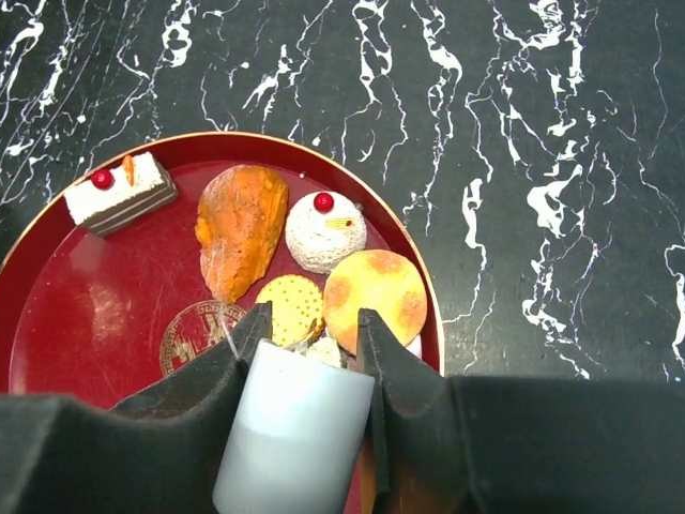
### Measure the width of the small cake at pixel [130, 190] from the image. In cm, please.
roughly 4.0 cm

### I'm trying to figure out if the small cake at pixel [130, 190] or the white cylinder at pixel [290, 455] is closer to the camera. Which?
the white cylinder

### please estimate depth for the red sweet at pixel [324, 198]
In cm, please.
roughly 29.2 cm

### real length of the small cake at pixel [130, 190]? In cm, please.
roughly 6.7 cm

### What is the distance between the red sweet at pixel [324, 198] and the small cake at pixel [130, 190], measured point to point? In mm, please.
roughly 129 mm

